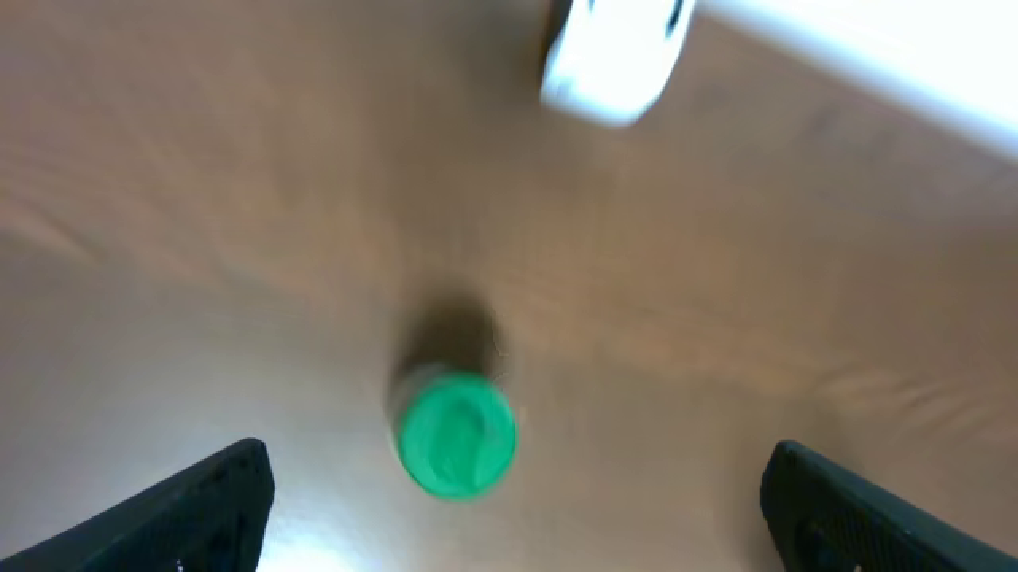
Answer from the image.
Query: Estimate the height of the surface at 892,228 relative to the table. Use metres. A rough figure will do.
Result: 0.00 m
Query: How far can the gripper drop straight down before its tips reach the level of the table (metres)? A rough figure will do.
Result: 0.27 m
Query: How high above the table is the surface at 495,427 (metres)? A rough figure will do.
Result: 0.08 m
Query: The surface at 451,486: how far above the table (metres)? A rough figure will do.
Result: 0.08 m
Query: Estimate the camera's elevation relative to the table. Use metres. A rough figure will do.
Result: 0.36 m
